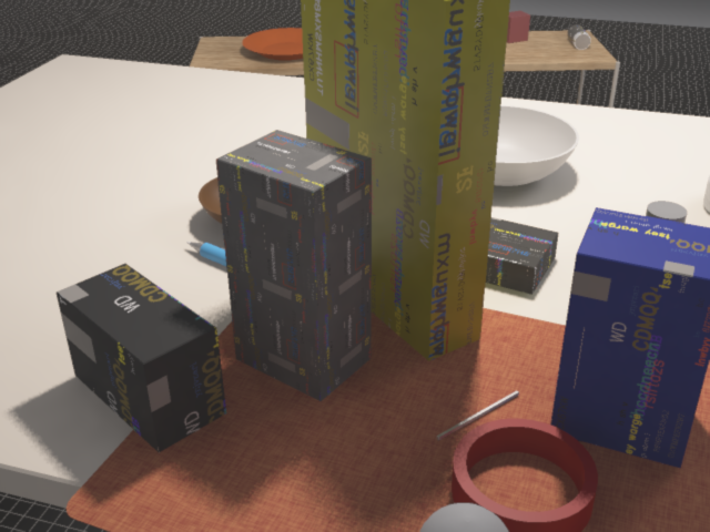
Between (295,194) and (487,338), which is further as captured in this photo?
(487,338)

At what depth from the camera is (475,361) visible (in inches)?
26.93

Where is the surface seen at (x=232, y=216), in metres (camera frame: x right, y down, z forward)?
(-0.088, -0.035, 0.611)

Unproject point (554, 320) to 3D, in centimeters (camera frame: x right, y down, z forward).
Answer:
(17.1, 4.7, 73.2)

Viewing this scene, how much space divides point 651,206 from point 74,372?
471 mm

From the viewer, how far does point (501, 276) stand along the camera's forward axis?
77.1 centimetres

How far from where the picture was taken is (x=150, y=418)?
585 millimetres

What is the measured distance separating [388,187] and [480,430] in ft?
0.649

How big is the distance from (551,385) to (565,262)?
0.188 m

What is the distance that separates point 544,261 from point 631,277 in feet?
0.818

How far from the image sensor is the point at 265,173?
573 mm

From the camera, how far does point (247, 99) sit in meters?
1.186

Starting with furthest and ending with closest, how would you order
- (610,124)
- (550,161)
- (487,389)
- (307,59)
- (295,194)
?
(610,124), (550,161), (307,59), (487,389), (295,194)

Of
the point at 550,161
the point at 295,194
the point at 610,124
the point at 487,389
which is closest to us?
the point at 295,194

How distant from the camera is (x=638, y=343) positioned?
547mm

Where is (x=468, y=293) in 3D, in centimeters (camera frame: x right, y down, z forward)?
(9.0, 2.1, 67.3)

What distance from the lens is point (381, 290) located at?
28.23 inches

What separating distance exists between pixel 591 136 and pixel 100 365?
0.697m

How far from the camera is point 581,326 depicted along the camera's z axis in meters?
0.558

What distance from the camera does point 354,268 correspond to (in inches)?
24.50

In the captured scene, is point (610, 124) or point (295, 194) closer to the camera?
point (295, 194)

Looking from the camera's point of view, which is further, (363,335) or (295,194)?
(363,335)

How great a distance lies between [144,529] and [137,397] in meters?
0.091
